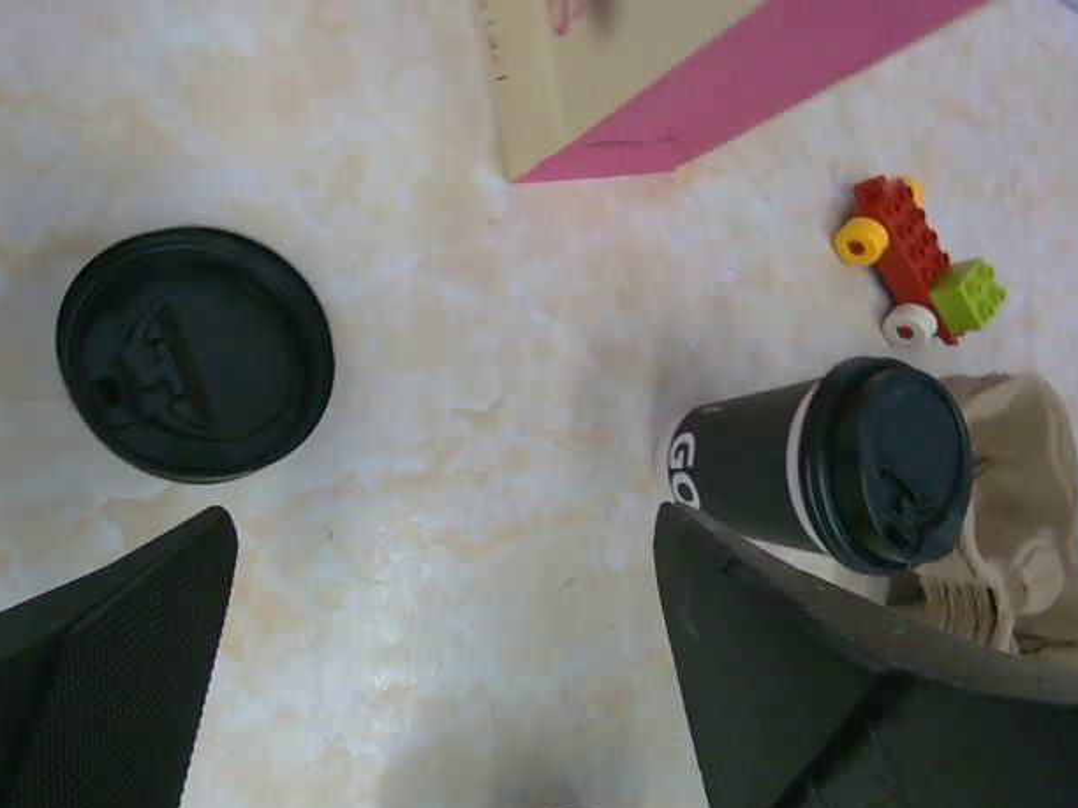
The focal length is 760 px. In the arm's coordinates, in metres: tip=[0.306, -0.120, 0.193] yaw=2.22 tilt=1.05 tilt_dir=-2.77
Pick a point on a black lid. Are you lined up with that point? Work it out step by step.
Black lid: at (196, 344)
Spot straight below the gripper: (256, 516)
Offset right in the picture ≈ -0.030 m
Offset up in the picture ≈ 0.062 m
Picture right, in the arm's axes = (cos(yaw), sin(yaw)) = (cos(2.22), sin(2.22)) = (-0.605, 0.797)
Picture up, in the arm's axes = (-sin(yaw), cos(yaw)) = (-0.797, -0.605)
Move = offset right * picture right + offset up * picture up = -0.030 * (-0.605, 0.797) + 0.062 * (-0.797, -0.605) = (-0.031, -0.061) m
Goal = tip + move = (0.306, -0.120) + (-0.031, -0.061) = (0.275, -0.181) m
Length of the move = sqrt((-0.031)^2 + (-0.061)^2) = 0.068 m
Lined up (within 0.02 m)? 0.068 >= 0.02, so no
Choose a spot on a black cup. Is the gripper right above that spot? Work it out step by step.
Black cup: at (823, 462)
Spot straight below the gripper: (256, 516)
Offset right in the picture ≈ 0.191 m
Offset up in the picture ≈ 0.021 m
Picture right, in the arm's axes = (cos(yaw), sin(yaw)) = (cos(2.22), sin(2.22)) = (-0.605, 0.797)
Picture up, in the arm's axes = (-sin(yaw), cos(yaw)) = (-0.797, -0.605)
Move = offset right * picture right + offset up * picture up = 0.191 * (-0.605, 0.797) + 0.021 * (-0.797, -0.605) = (-0.132, 0.140) m
Goal = tip + move = (0.306, -0.120) + (-0.132, 0.140) = (0.174, 0.020) m
Length of the move = sqrt((-0.132)^2 + 0.140^2) = 0.192 m
Lined up (within 0.02 m)? 0.192 >= 0.02, so no
